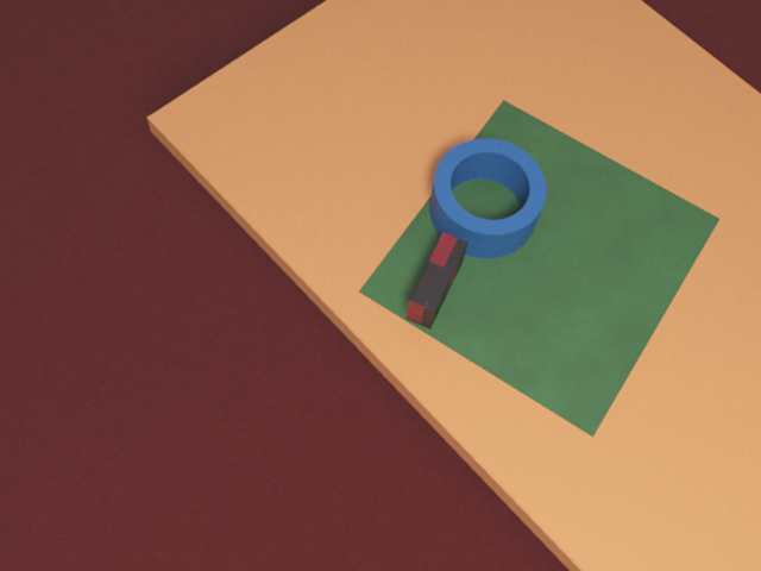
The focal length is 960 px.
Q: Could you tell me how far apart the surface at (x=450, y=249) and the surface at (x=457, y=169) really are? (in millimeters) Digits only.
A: 91
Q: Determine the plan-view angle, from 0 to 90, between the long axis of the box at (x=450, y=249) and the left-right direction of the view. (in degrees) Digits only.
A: 65
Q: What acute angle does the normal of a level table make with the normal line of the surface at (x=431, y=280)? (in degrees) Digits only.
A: 0
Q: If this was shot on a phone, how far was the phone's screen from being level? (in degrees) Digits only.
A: 26
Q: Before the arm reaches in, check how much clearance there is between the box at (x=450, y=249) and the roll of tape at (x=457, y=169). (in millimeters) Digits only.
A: 9
